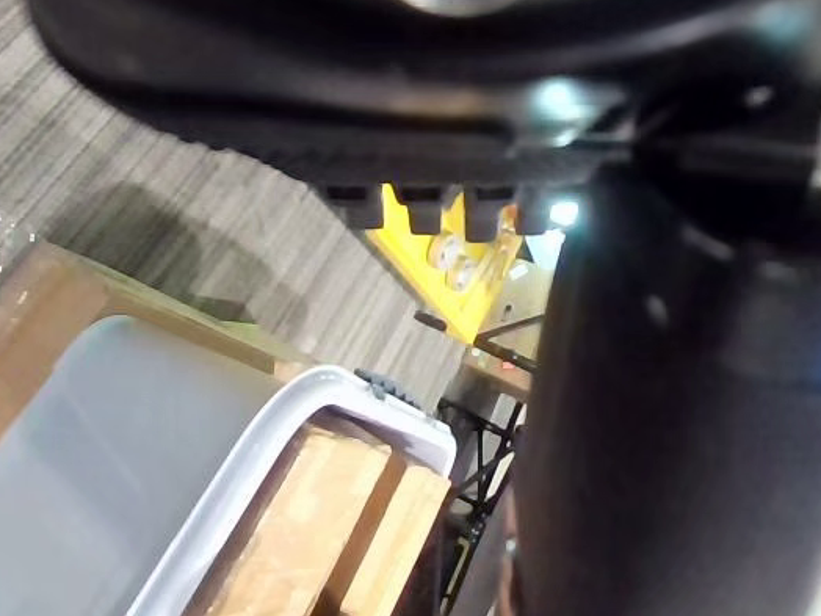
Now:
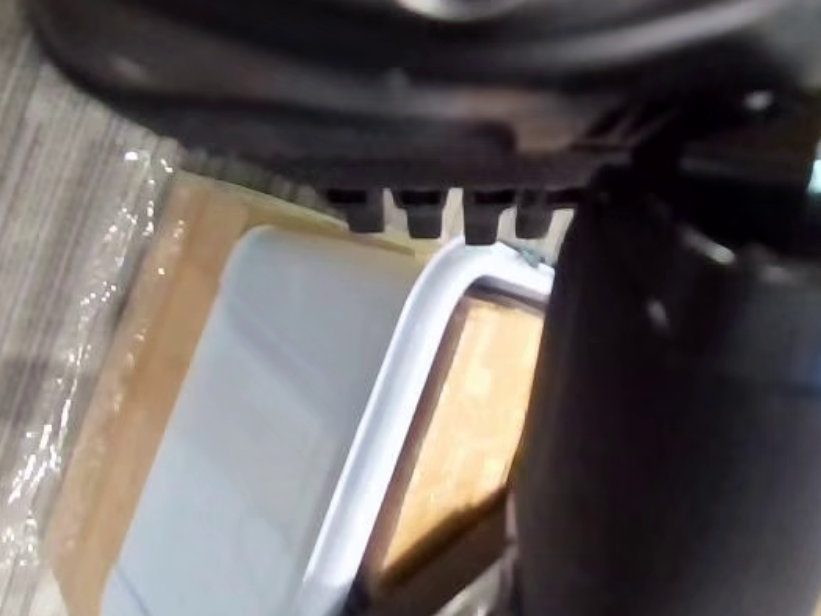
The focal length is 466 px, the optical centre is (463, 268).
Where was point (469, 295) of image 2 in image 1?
[311, 422]
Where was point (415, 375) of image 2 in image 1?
[241, 496]
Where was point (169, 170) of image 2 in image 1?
[33, 238]
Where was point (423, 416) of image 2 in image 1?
[239, 538]
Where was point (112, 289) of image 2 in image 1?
out of view
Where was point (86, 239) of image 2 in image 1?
out of view
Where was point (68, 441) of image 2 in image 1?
out of view
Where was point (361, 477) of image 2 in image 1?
[158, 598]
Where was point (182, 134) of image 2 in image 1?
on the gripper
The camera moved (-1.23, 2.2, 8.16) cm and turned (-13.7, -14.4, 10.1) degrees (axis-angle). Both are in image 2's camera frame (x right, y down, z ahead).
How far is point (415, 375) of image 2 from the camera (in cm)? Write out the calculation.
Same point in image 1: (241, 496)
Lens distortion: small
With the camera's turn undone = (241, 496) rotated by (13.7, 14.4, -10.1) degrees = (411, 380)
Shift in y = 380 - 375 = 5 px, too small to triangulate
Depth by eye ≈ 31.6 cm
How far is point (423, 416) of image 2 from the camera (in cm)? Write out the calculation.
Same point in image 1: (239, 538)
Lens distortion: small
With the camera's turn undone = (239, 538) rotated by (13.7, 14.4, -10.1) degrees = (417, 412)
Shift in x = 417 - 423 = -6 px, too small to triangulate
Depth by eye ≈ 33.9 cm
